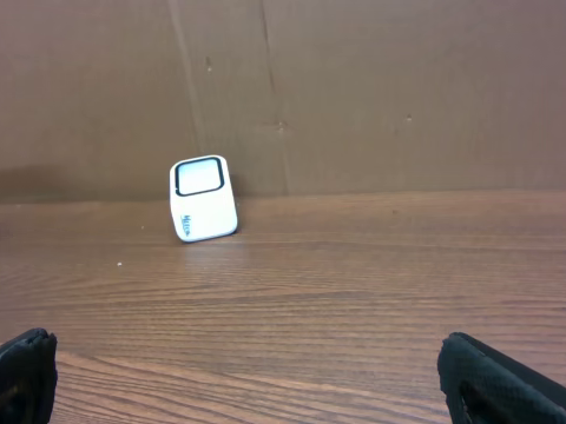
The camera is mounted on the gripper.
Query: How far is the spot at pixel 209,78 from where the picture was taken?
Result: That's 0.602 meters.
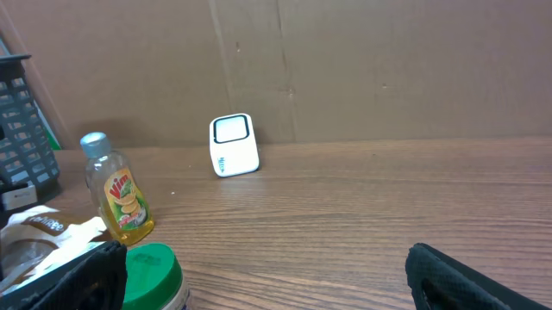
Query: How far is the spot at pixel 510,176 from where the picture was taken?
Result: That's 0.415 meters.
